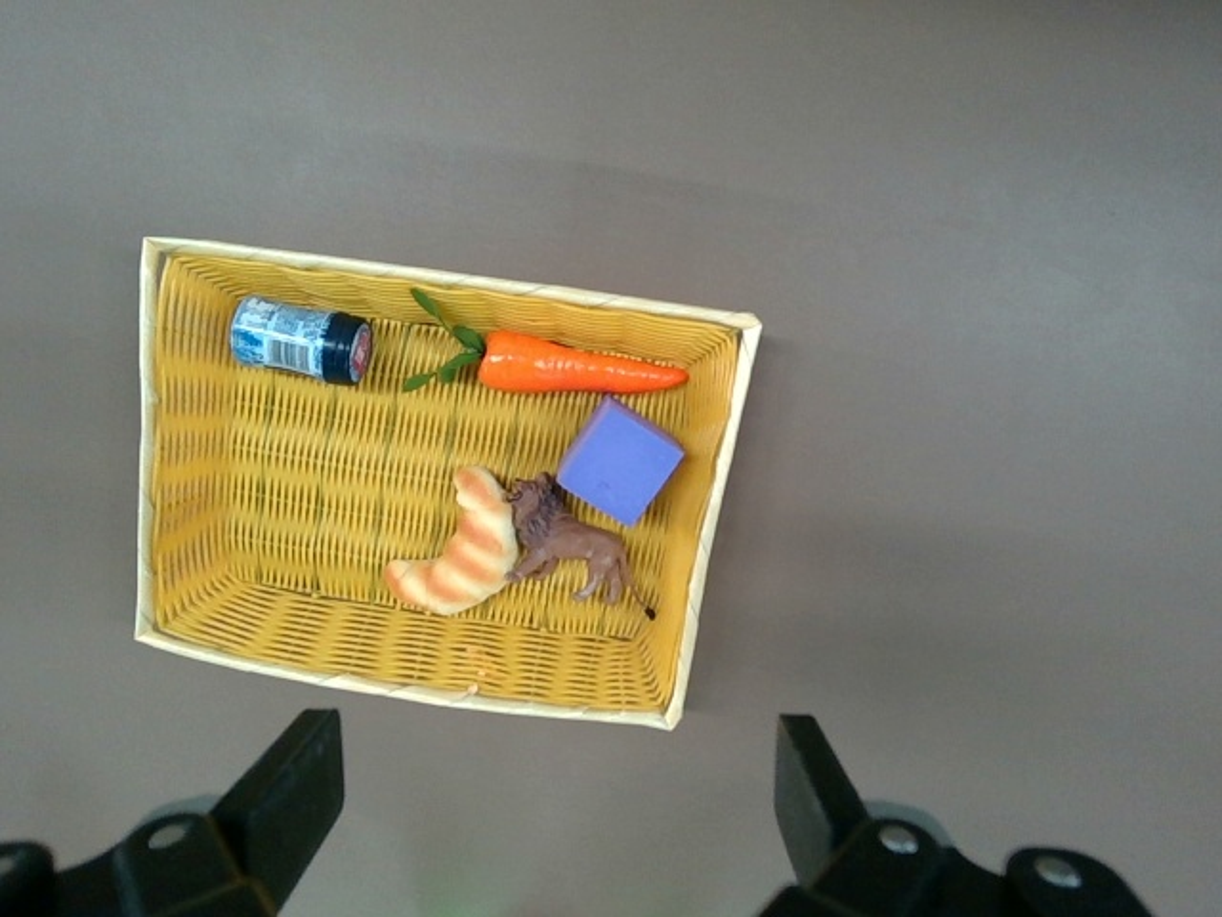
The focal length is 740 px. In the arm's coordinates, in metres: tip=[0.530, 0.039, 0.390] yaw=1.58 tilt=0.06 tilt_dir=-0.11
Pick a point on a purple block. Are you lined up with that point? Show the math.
Purple block: at (621, 457)
Going straight down, the gripper lands at: (598, 463)
Error right in the picture ≈ 0.015 m
Error up in the picture ≈ 0.004 m
Picture right, in the arm's axes = (cos(yaw), sin(yaw)) = (cos(1.58), sin(1.58)) = (-0.009, 1.000)
Picture up, in the arm's axes = (-sin(yaw), cos(yaw)) = (-1.000, -0.009)
Move = error right × picture right + error up × picture up = 0.015 × (-0.009, 1.000) + 0.004 × (-1.000, -0.009) = (-0.004, 0.015) m
Goal = tip + move = (0.530, 0.039) + (-0.004, 0.015) = (0.526, 0.054) m
Distance to move = √((-0.004)² + 0.015²) = 0.016 m
Lined up (within 0.02 m)? 0.016 < 0.02, so yes
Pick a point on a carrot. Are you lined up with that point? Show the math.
Carrot: at (516, 362)
Going straight down, the gripper lands at: (598, 463)
Error right in the picture ≈ -0.055 m
Error up in the picture ≈ 0.066 m
Picture right, in the arm's axes = (cos(yaw), sin(yaw)) = (cos(1.58), sin(1.58)) = (-0.009, 1.000)
Picture up, in the arm's axes = (-sin(yaw), cos(yaw)) = (-1.000, -0.009)
Move = error right × picture right + error up × picture up = -0.055 × (-0.009, 1.000) + 0.066 × (-1.000, -0.009) = (-0.066, -0.056) m
Goal = tip + move = (0.530, 0.039) + (-0.066, -0.056) = (0.464, -0.017) m
Distance to move = √((-0.066)² + (-0.056)²) = 0.087 m
Lined up (within 0.02 m)? 0.087 ≥ 0.02, so no
